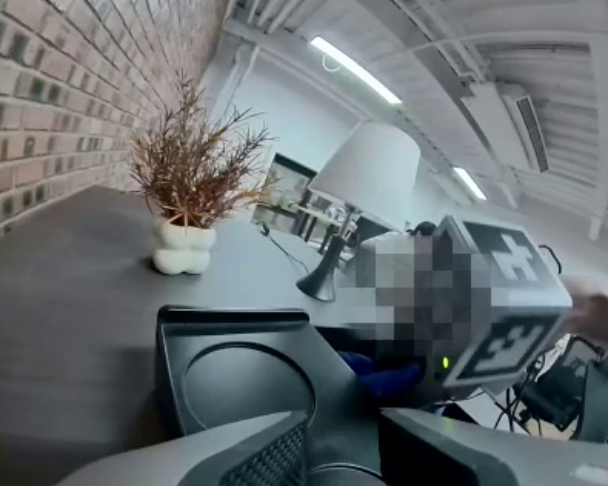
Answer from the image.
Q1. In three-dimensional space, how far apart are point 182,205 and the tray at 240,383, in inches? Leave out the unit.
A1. 10.4

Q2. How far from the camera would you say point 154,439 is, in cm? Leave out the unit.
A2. 12.0

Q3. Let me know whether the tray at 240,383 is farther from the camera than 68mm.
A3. Yep

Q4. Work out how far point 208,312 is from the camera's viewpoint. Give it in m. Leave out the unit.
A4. 0.166

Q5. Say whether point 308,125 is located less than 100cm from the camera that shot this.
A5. Nope

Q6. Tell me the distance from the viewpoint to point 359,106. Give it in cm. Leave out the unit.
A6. 304.5

